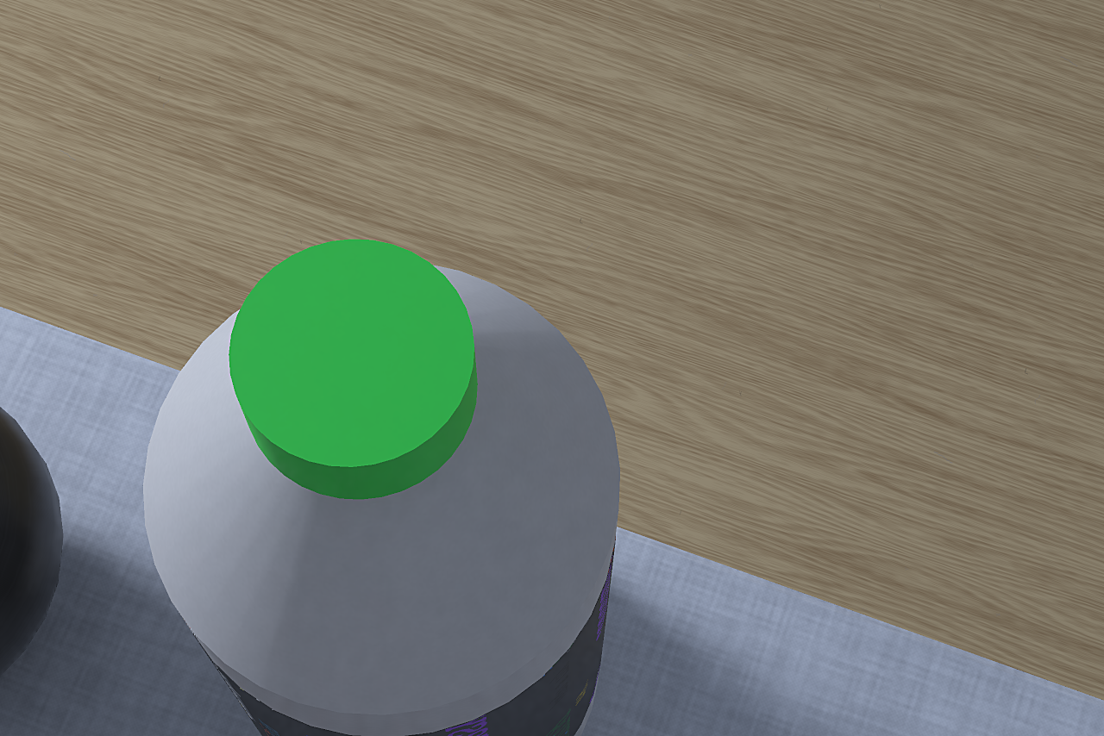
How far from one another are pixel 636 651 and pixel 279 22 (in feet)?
3.471

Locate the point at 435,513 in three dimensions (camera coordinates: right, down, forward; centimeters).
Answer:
(-1.5, 1.9, 26.3)

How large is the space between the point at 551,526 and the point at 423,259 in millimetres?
48

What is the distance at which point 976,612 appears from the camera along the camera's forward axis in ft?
4.096

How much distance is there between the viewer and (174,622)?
0.404 m

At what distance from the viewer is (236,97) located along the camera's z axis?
1.375 meters

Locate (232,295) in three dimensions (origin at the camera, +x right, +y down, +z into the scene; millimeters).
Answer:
(-209, -48, 1323)

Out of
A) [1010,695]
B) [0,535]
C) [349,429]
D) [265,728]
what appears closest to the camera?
[349,429]

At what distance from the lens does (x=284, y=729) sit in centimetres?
31.2

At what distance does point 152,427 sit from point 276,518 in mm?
160

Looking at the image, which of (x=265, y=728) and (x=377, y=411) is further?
(x=265, y=728)

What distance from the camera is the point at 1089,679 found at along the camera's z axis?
4.047 feet

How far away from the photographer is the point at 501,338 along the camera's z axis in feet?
0.927

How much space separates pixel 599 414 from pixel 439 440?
5.2cm

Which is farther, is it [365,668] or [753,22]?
[753,22]

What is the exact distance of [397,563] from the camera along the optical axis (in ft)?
0.871

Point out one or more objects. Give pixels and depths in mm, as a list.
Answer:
- bottle (389, 503): 260 mm

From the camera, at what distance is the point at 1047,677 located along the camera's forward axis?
1234mm
